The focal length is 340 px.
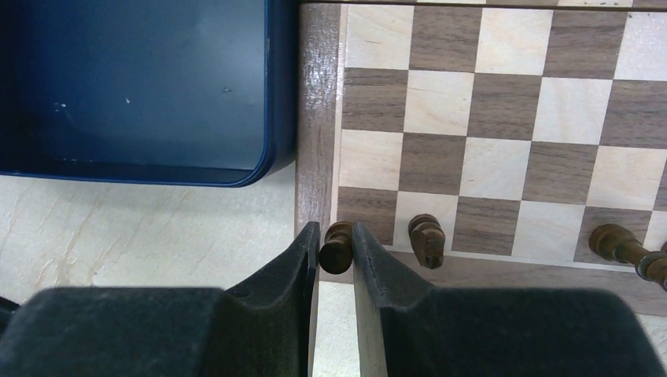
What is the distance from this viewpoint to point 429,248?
144 mm

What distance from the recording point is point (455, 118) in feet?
0.539

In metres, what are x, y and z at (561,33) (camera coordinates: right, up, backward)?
(0.100, 0.072, -0.151)

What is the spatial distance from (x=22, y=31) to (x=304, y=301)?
0.250 meters

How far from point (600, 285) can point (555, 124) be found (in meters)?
0.087

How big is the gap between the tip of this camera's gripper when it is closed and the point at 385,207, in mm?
39

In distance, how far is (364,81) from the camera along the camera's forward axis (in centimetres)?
16.6

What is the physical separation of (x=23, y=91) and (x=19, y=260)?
12.0cm

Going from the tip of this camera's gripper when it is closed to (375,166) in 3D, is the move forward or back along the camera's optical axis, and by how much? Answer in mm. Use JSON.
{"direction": "forward", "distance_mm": 24}

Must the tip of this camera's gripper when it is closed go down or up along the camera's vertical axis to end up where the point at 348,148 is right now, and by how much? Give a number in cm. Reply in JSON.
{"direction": "up", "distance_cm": 3.9}

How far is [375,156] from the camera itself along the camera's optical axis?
0.173 metres

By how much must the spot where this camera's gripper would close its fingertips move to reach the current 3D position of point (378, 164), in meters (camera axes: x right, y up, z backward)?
(0.021, 0.030, -0.024)

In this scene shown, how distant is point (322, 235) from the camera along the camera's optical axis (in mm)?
184

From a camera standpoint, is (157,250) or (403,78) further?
(157,250)

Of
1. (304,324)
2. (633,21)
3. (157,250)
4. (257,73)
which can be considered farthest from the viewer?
(157,250)

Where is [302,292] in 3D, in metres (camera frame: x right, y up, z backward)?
(-0.010, -0.025, -0.088)

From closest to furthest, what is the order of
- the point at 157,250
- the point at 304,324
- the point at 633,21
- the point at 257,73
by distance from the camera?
the point at 304,324
the point at 633,21
the point at 257,73
the point at 157,250

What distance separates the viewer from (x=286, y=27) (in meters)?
0.150

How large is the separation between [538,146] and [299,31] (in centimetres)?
12.8

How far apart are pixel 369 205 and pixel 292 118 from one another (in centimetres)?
5.9

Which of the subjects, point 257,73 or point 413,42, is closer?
point 413,42

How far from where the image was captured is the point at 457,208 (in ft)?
0.570

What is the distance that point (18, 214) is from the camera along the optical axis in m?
0.234

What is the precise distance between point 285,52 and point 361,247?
0.095 meters

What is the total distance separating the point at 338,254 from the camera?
0.129 meters

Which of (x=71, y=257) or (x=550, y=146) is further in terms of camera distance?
(x=71, y=257)

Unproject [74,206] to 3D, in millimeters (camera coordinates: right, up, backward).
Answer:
(-179, -8, -228)
